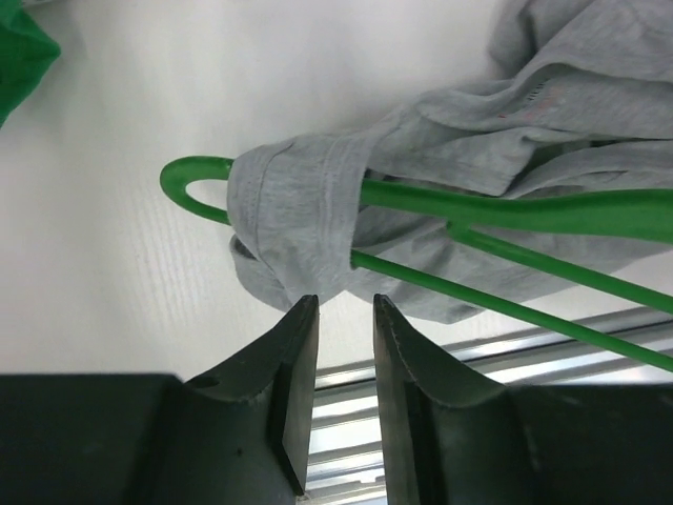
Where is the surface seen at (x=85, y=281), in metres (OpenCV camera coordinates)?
(-0.177, 0.020, 0.281)

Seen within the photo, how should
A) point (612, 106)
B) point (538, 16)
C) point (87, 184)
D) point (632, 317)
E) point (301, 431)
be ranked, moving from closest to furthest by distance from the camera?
point (301, 431), point (612, 106), point (538, 16), point (87, 184), point (632, 317)

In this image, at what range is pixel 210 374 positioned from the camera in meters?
0.079

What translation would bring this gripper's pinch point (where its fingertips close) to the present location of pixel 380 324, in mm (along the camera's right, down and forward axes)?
(10, 1, -33)

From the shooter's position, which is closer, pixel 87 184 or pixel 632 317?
pixel 87 184

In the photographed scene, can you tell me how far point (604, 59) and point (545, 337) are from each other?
195 millimetres

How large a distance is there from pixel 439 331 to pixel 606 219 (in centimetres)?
20.6

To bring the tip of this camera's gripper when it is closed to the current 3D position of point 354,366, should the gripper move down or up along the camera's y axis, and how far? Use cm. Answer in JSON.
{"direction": "down", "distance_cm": 6.6}

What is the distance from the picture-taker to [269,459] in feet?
0.199

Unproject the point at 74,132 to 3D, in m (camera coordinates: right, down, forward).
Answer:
(-0.173, -0.078, 0.262)

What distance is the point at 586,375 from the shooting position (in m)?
0.322

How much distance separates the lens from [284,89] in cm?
26.6

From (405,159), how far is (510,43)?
10.5cm

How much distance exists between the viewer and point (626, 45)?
0.712ft

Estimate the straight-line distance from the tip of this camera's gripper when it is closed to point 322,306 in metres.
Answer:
0.150

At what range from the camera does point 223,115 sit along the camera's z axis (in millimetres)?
266

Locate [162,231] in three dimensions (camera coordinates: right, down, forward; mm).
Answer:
(-122, -14, 278)

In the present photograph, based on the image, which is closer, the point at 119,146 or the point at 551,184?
the point at 551,184

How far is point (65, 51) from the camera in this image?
252 millimetres

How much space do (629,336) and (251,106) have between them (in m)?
0.330

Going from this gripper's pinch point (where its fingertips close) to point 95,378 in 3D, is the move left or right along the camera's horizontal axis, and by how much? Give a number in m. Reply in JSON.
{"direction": "left", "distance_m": 0.022}

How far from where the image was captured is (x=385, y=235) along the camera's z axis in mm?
264

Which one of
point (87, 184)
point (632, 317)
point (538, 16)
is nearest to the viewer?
point (538, 16)

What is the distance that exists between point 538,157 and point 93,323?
1.026 feet

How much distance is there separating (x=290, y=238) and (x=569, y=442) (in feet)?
0.455

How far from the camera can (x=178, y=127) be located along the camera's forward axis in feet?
0.872

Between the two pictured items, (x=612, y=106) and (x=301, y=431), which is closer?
(x=301, y=431)
